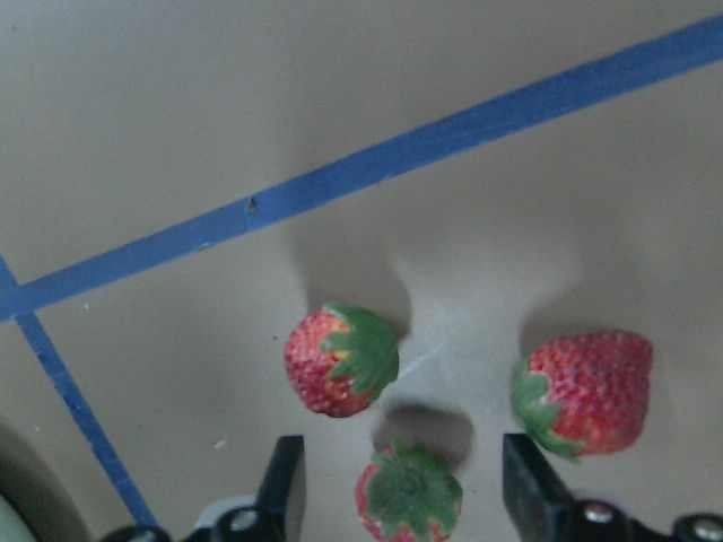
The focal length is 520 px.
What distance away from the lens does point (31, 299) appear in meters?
0.18

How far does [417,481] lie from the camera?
0.15 metres

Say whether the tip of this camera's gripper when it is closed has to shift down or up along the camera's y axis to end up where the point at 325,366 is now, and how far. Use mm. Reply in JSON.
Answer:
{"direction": "up", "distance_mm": 34}

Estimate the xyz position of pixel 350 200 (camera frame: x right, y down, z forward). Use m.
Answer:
(-0.003, -0.020, 0.147)

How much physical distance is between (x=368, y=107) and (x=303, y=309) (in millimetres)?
63

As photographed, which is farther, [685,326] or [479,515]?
[479,515]

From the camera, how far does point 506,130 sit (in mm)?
133

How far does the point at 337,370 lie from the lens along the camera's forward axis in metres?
0.14

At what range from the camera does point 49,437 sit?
203 mm

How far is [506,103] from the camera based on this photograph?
13.1 centimetres

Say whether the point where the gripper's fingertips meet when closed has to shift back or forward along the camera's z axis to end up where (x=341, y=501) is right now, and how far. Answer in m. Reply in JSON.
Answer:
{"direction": "forward", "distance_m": 0.023}

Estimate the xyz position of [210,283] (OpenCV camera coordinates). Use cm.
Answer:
(-4.8, 0.3, 16.5)

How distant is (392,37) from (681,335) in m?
0.11

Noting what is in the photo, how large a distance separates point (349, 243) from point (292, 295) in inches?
1.00

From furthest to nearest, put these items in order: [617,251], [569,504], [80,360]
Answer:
[80,360]
[617,251]
[569,504]

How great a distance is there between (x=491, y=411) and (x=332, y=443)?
0.05 metres

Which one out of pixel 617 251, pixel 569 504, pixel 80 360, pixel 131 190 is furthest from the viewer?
pixel 80 360

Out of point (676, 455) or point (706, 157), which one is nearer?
point (706, 157)

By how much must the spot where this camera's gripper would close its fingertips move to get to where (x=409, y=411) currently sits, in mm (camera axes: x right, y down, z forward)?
(2, -14, 6)

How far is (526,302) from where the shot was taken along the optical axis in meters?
0.15

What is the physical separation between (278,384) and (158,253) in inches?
2.24

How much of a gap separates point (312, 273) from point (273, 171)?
32 mm

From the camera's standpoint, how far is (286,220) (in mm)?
153

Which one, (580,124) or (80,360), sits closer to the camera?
(580,124)

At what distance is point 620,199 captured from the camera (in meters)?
0.13

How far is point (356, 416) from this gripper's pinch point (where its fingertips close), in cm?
2.1

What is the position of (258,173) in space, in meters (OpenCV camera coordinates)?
(-0.030, -0.028, 0.150)
